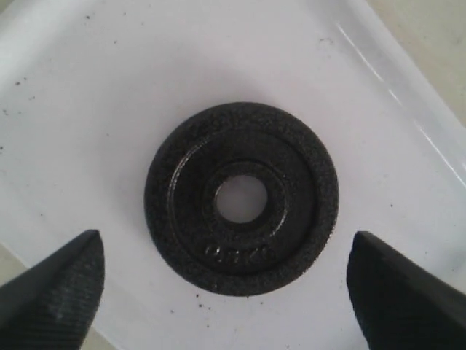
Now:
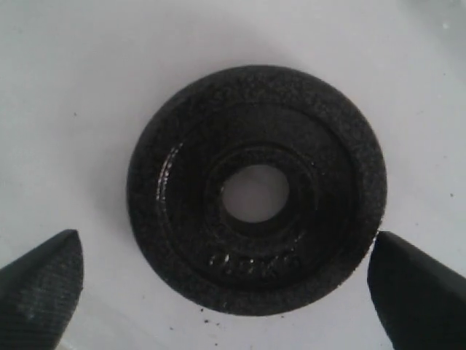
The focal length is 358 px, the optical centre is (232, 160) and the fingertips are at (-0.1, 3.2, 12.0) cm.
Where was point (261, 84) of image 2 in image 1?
[247, 116]
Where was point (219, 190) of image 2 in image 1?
[214, 194]
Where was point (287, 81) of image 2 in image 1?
[266, 114]
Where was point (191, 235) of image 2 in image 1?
[192, 230]
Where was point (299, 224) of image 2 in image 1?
[273, 222]
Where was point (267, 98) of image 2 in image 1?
[251, 126]
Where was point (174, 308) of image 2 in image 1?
[175, 292]
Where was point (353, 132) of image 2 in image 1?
[313, 152]
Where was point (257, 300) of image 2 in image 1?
[241, 282]
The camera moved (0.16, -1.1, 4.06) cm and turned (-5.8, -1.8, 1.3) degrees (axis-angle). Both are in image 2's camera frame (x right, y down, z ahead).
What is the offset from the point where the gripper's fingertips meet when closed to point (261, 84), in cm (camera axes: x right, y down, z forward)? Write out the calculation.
In image 1: (247, 116)
Lens distortion: small
Corrected for the turn = (247, 116) rotated by (5.8, 1.8, -1.3) degrees = (257, 78)
Shift in y = 78 - 84 = -6 px, too small to triangulate
Estimated depth: about 11.3 cm
Right of the camera = (x - centre x) * depth / focal length = (261 - 232) * 11.3 / 358 = 0.9 cm
Down from the camera = (y - centre y) * depth / focal length = (84 - 160) * 11.3 / 358 = -2.4 cm
From the fingertips = (right, down, depth) - fingertips = (0.9, -2.4, 11.3) - (-0.1, 3.2, 12.0) = (1.0, -5.6, -0.7) cm
Would closing now pinch that exact spot? no
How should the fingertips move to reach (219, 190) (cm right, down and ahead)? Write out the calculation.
In image 1: (214, 194)
Lens distortion: small
Corrected for the turn = (214, 194) rotated by (5.8, 1.8, -1.3) degrees = (226, 158)
Shift in y = 158 - 190 = -32 px
Pixels from centre = 158 - 160 = -2 px
Depth = (focal length * move down - pixels from centre * move ahead) / shift = (358 * (-1.1) - (-2) * 4.06) / (-32) = (-393.8 - (-8.12)) / (-32) = -385.68 / (-32) = 12.1 cm
Right of the camera = (x - centre x) * depth / focal length = (219 - 232) * 12.1 / 358 = -0.4 cm
Down from the camera = (y - centre y) * depth / focal length = (190 - 160) * 12.1 / 358 = 1.0 cm
From the fingertips = (right, down, depth) - fingertips = (-0.4, 1.0, 12.1) - (-0.1, 3.2, 12.0) = (-0.3, -2.2, 0.1) cm
Would closing now pinch that exact spot? no
